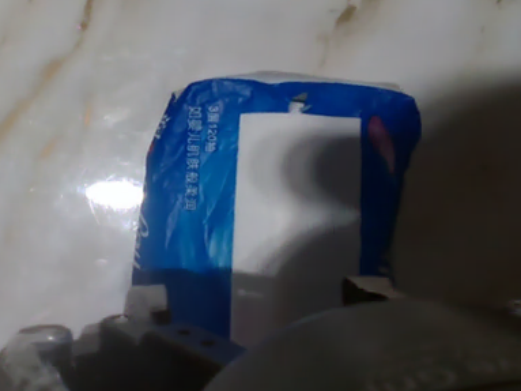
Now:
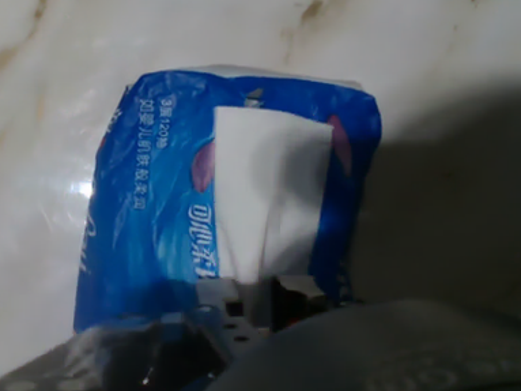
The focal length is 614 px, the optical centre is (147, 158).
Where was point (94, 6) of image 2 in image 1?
[136, 17]
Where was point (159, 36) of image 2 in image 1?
[199, 44]
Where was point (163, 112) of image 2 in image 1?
[211, 118]
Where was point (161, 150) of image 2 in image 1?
[210, 154]
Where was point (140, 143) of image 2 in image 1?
[189, 148]
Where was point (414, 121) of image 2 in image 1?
[446, 119]
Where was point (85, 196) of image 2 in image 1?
[135, 199]
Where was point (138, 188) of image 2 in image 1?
[188, 190]
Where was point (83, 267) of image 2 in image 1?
[137, 266]
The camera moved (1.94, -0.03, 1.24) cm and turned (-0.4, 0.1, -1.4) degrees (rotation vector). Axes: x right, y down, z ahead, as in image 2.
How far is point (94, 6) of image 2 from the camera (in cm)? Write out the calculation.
Same point in image 1: (136, 17)
Lens distortion: small
Without the rotation = (136, 17) rotated by (0.4, -0.1, 1.4) degrees = (138, 12)
Parallax in x = 138 - 94 = 44 px
Pixels from centre = 138 - 147 = -9 px
Depth = (focal length * move right - pixels from centre * move ahead) / parallax = (614 * 1.94 - (-9) * 1.24) / 44 = (1191.16 - (-11.16)) / 44 = 1202.32 / 44 = 27.3 cm
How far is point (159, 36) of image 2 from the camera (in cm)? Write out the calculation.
Same point in image 1: (199, 44)
Lens distortion: small
Without the rotation = (199, 44) rotated by (0.4, -0.1, 1.4) degrees = (201, 41)
Parallax in x = 201 - 159 = 42 px
Pixels from centre = 201 - 147 = 54 px
Depth = (focal length * move right - pixels from centre * move ahead) / parallax = (614 * 1.94 - 54 * 1.24) / 42 = (1191.16 - 66.96) / 42 = 1124.2 / 42 = 26.8 cm
